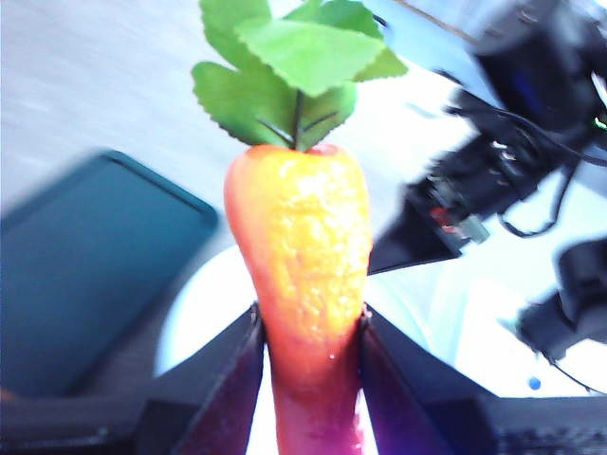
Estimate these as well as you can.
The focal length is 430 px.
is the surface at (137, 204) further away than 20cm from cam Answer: yes
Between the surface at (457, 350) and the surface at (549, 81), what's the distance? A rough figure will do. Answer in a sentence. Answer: The direct distance between the surface at (457, 350) and the surface at (549, 81) works out to 30cm.
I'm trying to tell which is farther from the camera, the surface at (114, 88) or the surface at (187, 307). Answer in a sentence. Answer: Given the surface at (114, 88) and the surface at (187, 307), the farther one from the lens is the surface at (114, 88).
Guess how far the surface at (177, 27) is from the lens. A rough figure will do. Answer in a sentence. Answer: The photo places the surface at (177, 27) at a depth of 68cm.
